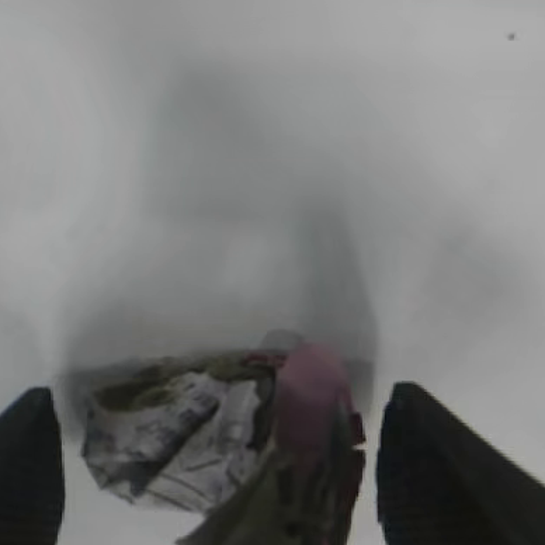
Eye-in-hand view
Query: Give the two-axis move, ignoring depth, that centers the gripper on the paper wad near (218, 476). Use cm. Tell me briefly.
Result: The offset is 0 cm right and 1 cm down.
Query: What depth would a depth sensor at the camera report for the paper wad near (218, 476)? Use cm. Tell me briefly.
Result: Around 12 cm.
